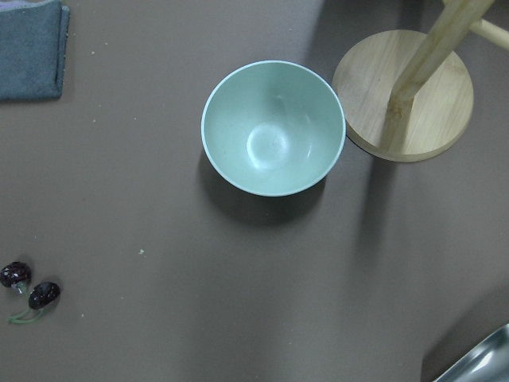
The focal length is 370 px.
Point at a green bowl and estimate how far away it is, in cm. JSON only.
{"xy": [273, 119], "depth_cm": 38.9}
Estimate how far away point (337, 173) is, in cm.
38.6
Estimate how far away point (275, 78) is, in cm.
36.6
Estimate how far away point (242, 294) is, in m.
0.36
